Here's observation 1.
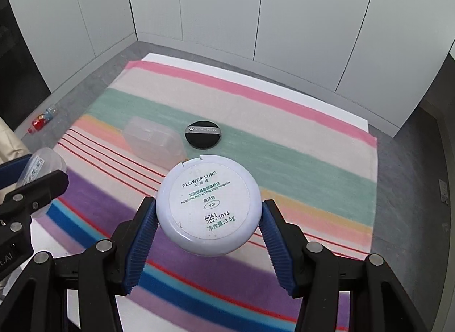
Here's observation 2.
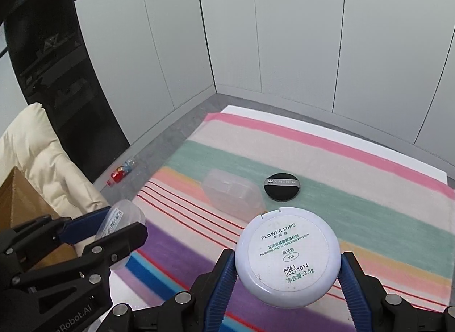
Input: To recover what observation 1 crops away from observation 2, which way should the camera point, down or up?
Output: up
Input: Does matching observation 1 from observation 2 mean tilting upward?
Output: no
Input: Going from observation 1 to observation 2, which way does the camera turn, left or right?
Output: left
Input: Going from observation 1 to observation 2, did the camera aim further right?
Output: no
